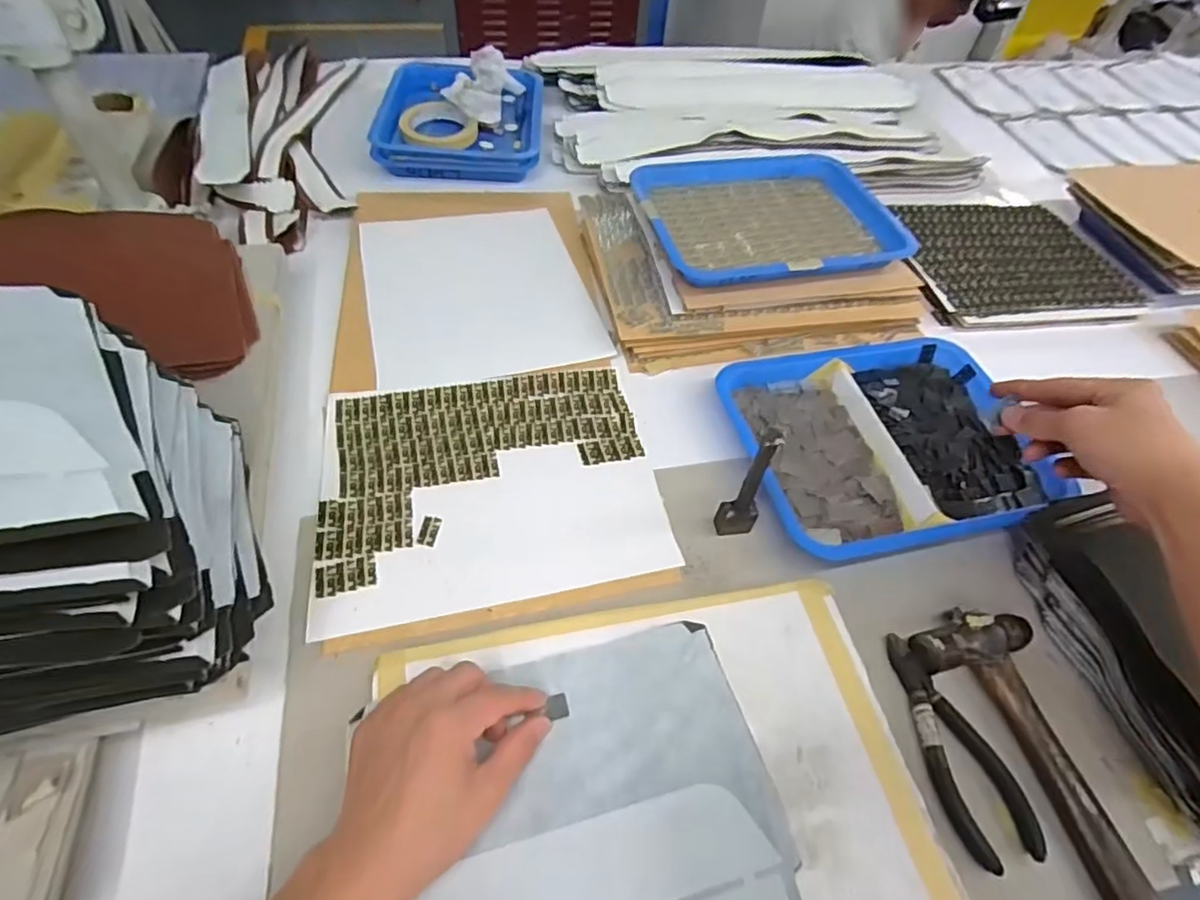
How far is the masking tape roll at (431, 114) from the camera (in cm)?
85.3
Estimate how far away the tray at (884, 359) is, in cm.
56.6
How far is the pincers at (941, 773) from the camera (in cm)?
42.6
